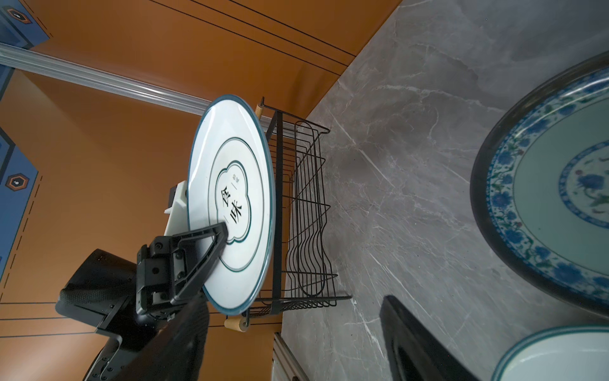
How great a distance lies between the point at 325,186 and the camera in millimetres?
558

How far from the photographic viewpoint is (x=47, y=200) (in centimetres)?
59.9

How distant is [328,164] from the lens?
1.847 feet

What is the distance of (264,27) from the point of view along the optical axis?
1.641 feet

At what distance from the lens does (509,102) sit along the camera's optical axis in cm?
21.4

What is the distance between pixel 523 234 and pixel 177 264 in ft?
1.023

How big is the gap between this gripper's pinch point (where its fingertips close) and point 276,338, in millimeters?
786

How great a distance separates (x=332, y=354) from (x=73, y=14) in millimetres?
925

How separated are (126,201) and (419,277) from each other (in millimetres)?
799

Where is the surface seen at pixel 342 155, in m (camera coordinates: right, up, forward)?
(0.106, 0.064, 0.504)

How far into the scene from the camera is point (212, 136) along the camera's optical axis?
0.738 feet

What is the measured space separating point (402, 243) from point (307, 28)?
0.475 metres

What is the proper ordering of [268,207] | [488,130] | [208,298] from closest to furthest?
[268,207]
[208,298]
[488,130]

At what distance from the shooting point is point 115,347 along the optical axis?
260 millimetres

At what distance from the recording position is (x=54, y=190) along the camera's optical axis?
0.608 m

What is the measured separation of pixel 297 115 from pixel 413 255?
0.651 m

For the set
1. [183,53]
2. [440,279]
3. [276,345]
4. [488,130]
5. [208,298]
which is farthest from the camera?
[276,345]

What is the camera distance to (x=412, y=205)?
0.996 feet

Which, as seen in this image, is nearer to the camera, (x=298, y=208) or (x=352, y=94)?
(x=352, y=94)

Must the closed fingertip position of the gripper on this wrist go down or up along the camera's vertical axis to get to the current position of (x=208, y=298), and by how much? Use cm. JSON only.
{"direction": "down", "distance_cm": 5.3}

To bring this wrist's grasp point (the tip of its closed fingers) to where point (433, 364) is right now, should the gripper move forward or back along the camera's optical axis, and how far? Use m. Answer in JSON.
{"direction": "back", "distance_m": 0.033}

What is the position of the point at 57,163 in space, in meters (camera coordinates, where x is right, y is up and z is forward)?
(-0.699, 0.056, 0.622)

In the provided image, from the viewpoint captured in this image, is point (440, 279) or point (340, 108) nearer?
point (440, 279)

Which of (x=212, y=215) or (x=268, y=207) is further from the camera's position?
(x=212, y=215)

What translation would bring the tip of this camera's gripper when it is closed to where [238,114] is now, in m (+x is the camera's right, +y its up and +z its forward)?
(-0.049, 0.106, 0.087)

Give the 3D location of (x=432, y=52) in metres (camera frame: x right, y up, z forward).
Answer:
(0.197, 0.179, 0.310)

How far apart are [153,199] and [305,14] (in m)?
0.668
